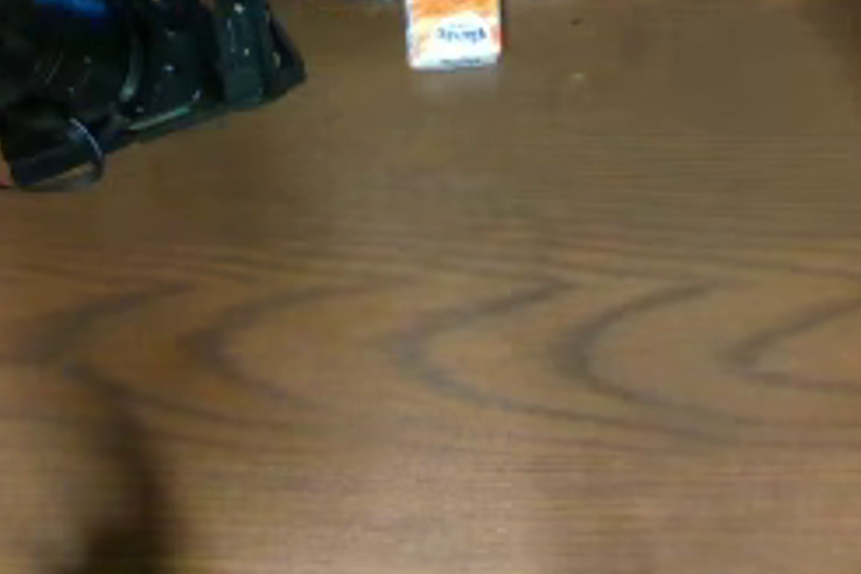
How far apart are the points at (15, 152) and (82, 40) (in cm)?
8.6
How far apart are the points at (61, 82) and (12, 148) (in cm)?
7.8
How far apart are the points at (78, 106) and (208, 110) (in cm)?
5.3
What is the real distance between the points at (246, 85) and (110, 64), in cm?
5.8
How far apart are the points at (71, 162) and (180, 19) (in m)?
0.111
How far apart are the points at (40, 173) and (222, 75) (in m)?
0.106
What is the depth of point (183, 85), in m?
0.666
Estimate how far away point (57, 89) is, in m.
0.635
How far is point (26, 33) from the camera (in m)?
0.571
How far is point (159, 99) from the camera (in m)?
0.670
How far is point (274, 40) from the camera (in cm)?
73.3
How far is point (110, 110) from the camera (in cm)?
67.0
